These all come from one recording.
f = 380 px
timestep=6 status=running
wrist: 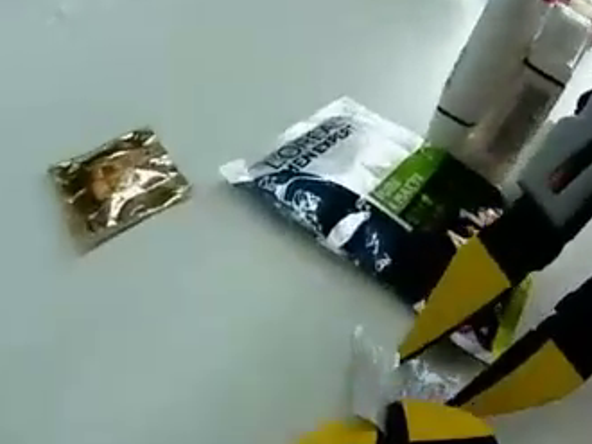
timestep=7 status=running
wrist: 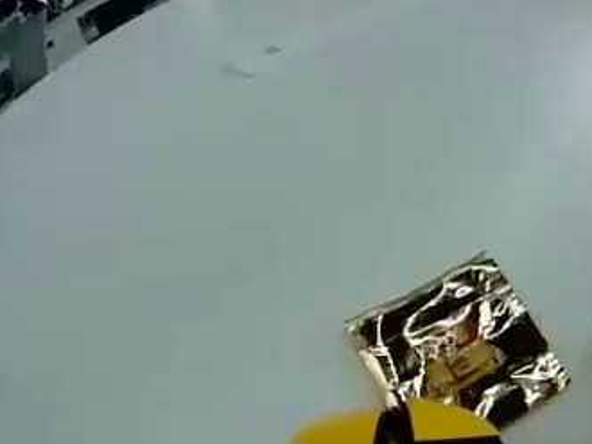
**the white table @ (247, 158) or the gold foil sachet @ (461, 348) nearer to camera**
the gold foil sachet

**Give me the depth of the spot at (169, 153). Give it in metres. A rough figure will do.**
about 0.26 meters

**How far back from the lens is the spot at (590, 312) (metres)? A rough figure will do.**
about 0.11 meters

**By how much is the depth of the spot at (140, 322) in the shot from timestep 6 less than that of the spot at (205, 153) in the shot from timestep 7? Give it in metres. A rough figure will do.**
0.12 meters

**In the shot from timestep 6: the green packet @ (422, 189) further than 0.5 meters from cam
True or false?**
false

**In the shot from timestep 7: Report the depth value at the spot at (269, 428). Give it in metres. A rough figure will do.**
about 0.12 meters

